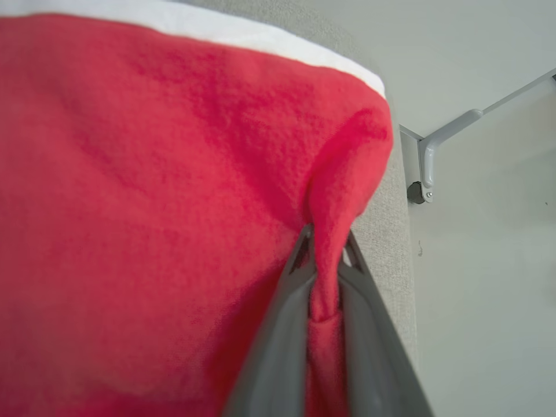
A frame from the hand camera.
Point (542, 55) appears at a camera distance of 0.494 meters.
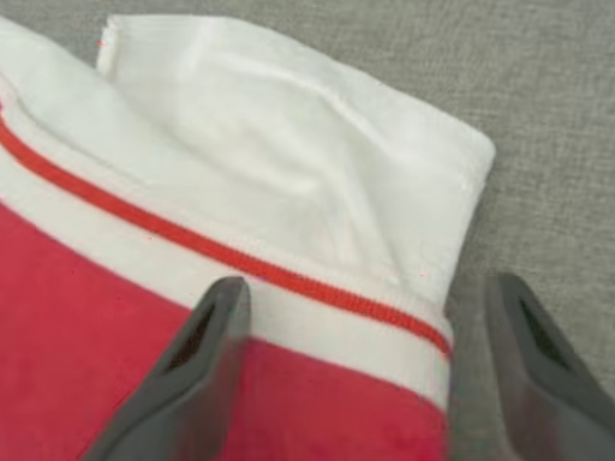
Point (209, 100) appears at a camera distance of 0.146 meters.
